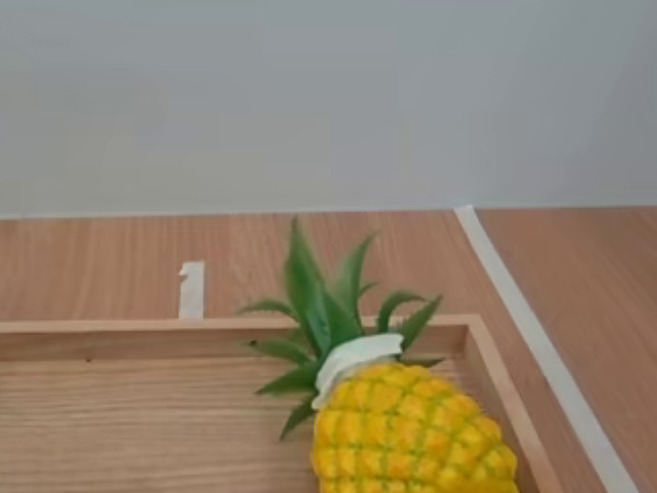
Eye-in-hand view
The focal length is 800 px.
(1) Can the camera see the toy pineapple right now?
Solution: Yep
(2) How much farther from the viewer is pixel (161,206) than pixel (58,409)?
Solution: Around 17.4 cm
